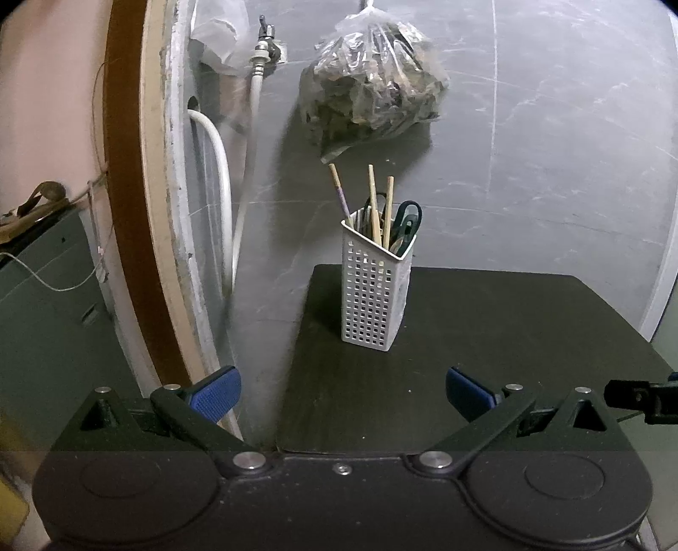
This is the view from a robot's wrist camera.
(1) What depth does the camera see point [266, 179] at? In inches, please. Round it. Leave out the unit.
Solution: 25
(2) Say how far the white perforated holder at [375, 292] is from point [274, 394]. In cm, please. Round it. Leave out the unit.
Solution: 64
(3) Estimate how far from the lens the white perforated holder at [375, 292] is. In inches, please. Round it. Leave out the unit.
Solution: 15
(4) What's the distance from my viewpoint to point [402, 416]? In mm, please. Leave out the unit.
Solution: 316
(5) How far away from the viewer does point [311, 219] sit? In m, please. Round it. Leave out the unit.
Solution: 0.67
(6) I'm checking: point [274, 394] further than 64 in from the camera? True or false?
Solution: False.
